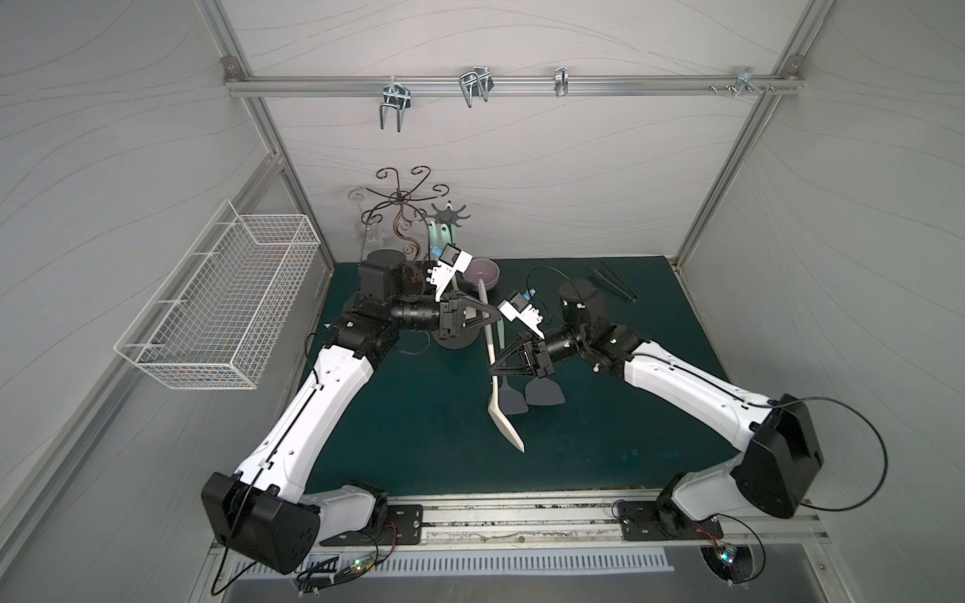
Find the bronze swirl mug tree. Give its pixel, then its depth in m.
(410, 226), 1.017 m
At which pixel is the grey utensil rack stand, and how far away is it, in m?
(448, 215), 0.766 m
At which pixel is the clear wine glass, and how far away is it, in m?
(370, 234), 1.002 m
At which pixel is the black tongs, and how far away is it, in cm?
(624, 290), 115.9 cm
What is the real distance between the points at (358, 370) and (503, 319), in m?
0.241
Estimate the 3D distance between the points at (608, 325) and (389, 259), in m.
0.379
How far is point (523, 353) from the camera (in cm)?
62.3
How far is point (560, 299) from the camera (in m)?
0.605
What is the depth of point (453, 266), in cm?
58.2
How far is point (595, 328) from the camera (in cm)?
60.5
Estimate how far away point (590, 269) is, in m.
1.199
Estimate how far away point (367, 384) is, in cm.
51.5
